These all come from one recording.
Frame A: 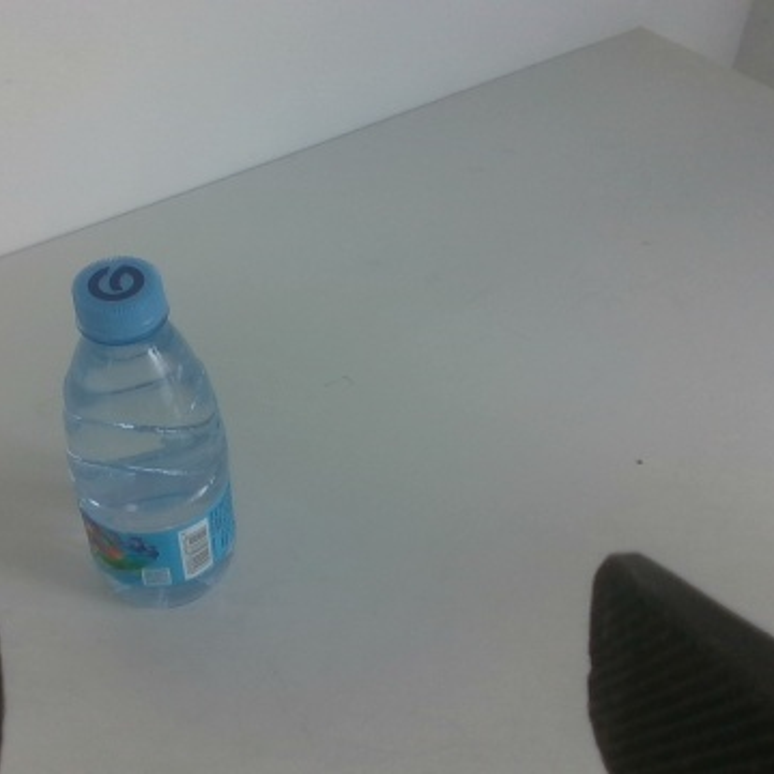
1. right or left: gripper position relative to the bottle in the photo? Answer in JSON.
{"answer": "right"}
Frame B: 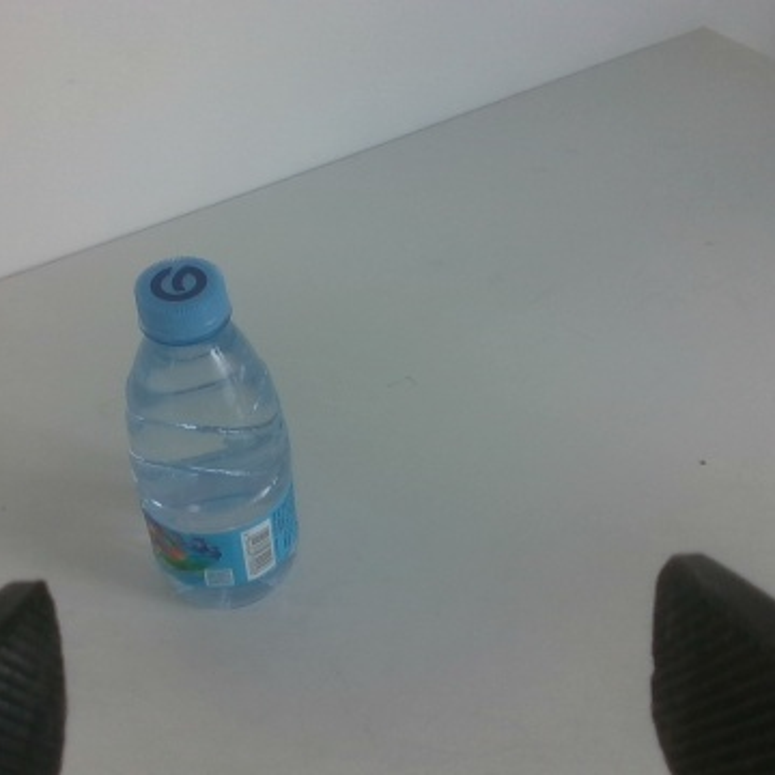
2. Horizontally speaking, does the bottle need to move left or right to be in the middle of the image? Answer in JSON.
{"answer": "right"}
